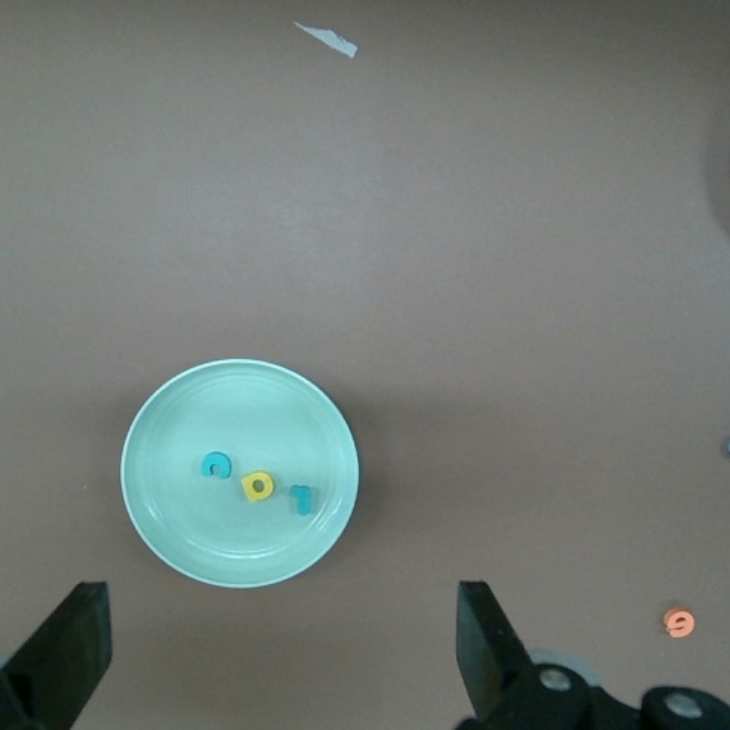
Q: Do we move right or left to line up with the plate at pixel column 228, row 533?
A: left
Q: Along the direction of approach, how far does the plate at pixel column 228, row 533 lie ahead of the tips? (Unit: centimetres) Digits only.
A: 34.7
